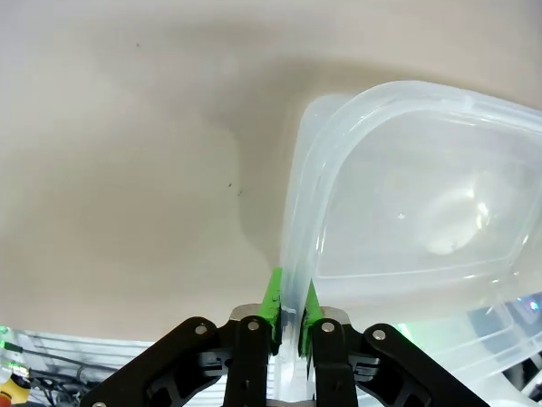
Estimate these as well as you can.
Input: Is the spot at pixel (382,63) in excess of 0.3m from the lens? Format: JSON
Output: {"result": false}
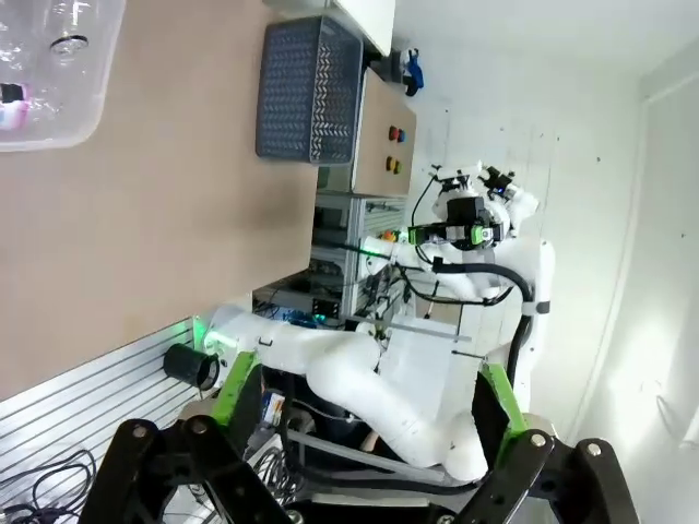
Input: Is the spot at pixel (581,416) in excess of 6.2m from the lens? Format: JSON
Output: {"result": false}
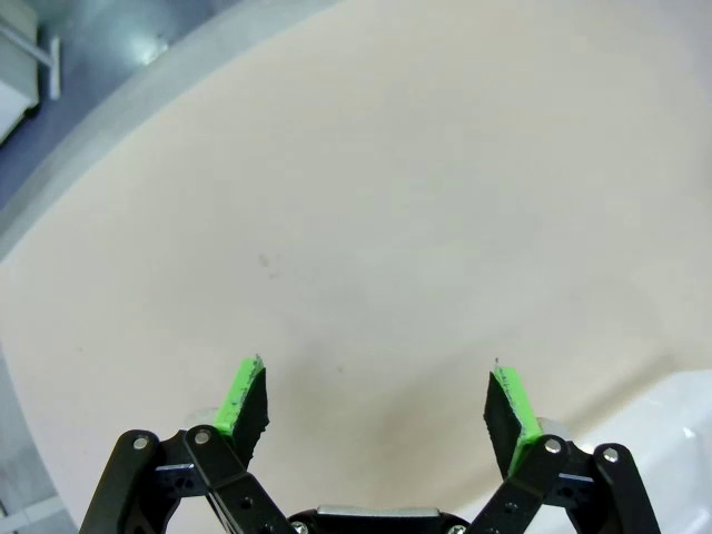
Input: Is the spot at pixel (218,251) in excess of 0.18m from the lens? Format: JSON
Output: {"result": true}
